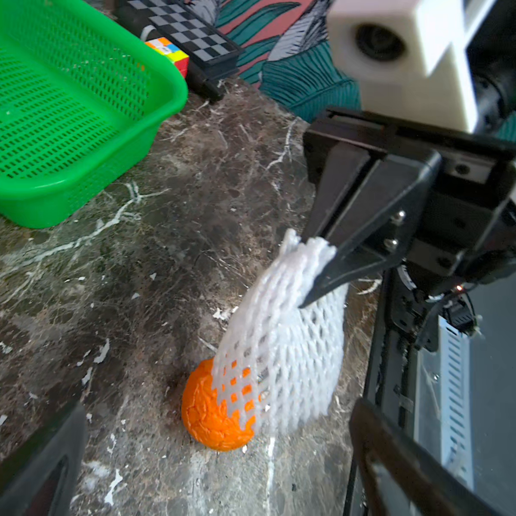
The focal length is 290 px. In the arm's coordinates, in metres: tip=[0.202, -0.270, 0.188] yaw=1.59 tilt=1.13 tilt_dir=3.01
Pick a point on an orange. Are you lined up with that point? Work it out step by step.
Orange: pixel (212, 415)
Spot straight below the gripper: (151, 452)
Offset right in the image ≈ 0.034 m
Offset up in the image ≈ 0.018 m
Image right, in the arm's axes = (cos(yaw), sin(yaw)) = (cos(1.59), sin(1.59)) = (-0.019, 1.000)
Image up, in the arm's axes = (-sin(yaw), cos(yaw)) = (-1.000, -0.019)
Move = offset right · image right + offset up · image up = 0.034 · (-0.019, 1.000) + 0.018 · (-1.000, -0.019) = (-0.019, 0.034) m
Target = tip + move = (0.202, -0.270) + (-0.019, 0.034) = (0.183, -0.236) m
Length of the move = √((-0.019)² + 0.034²) = 0.039 m
Lined up (within 0.02 m)? 0.039 ≥ 0.02, so no
